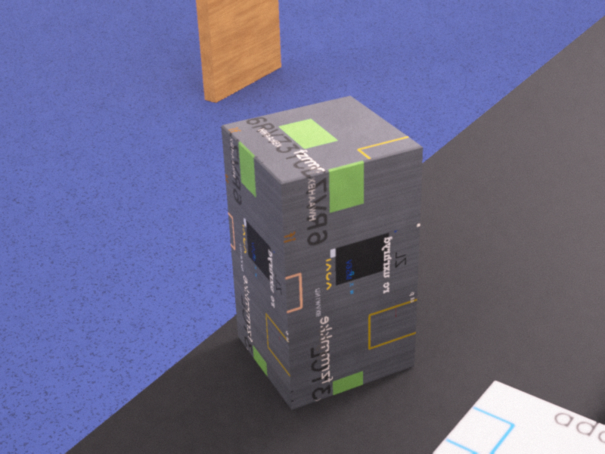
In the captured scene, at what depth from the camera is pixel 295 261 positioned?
1.481 feet

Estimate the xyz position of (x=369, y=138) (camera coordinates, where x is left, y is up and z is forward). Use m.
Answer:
(-0.033, 0.043, 0.463)

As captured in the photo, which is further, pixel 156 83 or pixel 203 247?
pixel 156 83

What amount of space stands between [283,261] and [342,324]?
57 mm

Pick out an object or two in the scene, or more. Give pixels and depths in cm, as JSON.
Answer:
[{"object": "box", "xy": [324, 245], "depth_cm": 45.5}]

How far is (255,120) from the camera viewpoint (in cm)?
48.5

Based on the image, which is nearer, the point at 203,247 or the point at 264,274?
the point at 264,274

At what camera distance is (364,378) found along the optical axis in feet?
1.675

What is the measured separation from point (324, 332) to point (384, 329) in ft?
0.121

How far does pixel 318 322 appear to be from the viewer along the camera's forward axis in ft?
1.563

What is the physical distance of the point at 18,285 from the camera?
2.101m

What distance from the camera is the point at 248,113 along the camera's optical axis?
2.861 metres

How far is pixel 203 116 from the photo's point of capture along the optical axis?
285.2 centimetres

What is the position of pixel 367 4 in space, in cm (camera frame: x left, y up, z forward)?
(-25.2, 86.7, 371.0)

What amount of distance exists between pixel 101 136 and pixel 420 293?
2.283 meters

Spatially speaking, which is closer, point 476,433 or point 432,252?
point 476,433

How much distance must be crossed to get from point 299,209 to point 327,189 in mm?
17

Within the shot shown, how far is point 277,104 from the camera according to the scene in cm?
291.3
